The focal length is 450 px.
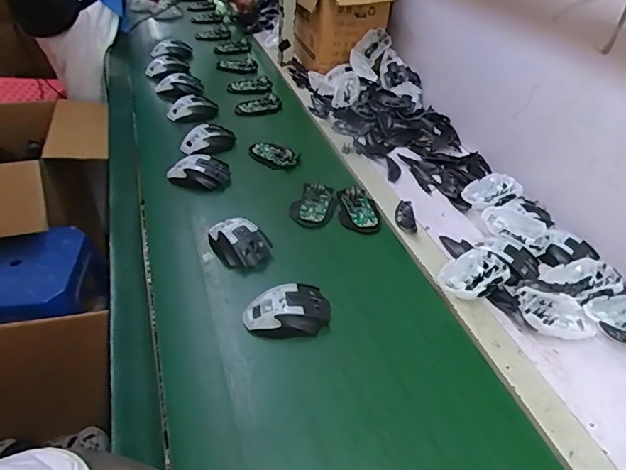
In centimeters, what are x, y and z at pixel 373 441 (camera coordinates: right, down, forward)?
(6.7, 22.7, 49.7)

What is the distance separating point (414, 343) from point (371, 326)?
0.205 ft

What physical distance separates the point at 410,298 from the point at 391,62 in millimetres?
698

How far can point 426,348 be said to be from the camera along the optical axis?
0.60 meters

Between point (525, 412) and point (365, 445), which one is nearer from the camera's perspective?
point (365, 445)

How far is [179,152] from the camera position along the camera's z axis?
3.051 ft

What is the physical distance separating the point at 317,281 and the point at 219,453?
0.27 m

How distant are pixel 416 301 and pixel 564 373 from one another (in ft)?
0.69

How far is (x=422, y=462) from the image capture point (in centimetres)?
49.0

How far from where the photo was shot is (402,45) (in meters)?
1.22

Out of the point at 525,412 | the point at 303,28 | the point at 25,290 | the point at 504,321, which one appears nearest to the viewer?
the point at 525,412

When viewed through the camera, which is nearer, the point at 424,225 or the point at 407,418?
the point at 407,418

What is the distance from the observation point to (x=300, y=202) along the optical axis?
823mm

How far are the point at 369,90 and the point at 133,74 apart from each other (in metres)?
0.62

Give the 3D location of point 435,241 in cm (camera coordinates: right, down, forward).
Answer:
(21.0, 1.2, 77.4)

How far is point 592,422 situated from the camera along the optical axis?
0.54 m

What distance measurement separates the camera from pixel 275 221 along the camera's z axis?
0.77 meters

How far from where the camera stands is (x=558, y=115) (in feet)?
2.60

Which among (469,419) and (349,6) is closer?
(469,419)

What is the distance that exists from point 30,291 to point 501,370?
3.336ft

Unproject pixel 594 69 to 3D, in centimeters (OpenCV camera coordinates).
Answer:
(43.8, -25.8, 70.2)

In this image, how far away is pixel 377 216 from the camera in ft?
2.64

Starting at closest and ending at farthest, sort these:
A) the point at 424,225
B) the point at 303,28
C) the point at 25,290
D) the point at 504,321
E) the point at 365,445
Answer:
1. the point at 365,445
2. the point at 504,321
3. the point at 424,225
4. the point at 25,290
5. the point at 303,28
